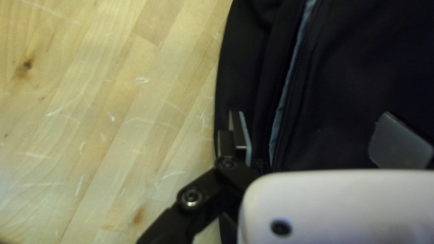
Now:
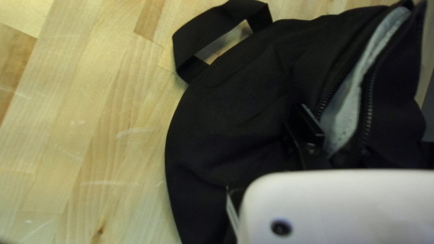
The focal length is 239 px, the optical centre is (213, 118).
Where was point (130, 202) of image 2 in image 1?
[69, 43]
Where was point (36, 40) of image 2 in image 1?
out of view
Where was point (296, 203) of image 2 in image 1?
on the gripper
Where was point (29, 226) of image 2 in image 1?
out of view
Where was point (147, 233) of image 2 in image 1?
[89, 90]
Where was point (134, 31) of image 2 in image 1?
out of view
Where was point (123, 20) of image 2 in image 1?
out of view
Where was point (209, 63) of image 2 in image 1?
out of view
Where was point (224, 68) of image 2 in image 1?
out of view
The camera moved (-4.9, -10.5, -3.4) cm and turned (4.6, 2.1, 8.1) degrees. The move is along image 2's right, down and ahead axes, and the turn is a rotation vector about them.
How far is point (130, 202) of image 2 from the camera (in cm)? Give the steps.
In image 1: (69, 43)
Lens distortion: small
With the camera's turn undone = (69, 43) rotated by (-4.6, -2.1, -8.1) degrees = (52, 84)
Shift in y = 84 − 202 = -118 px
Pixels from centre = 84 − 118 = -34 px
Depth = (focal length × move down − pixels from centre × move ahead) ÷ shift = (239 × (-10.5) − (-34) × (-3.4)) ÷ (-118) = (-2509.5 − 115.6) ÷ (-118) = -2625.1 ÷ (-118) = 22.2 cm
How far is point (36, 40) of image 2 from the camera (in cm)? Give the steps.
In image 1: out of view, so can't triangulate
Depth ≈ 16.7 cm
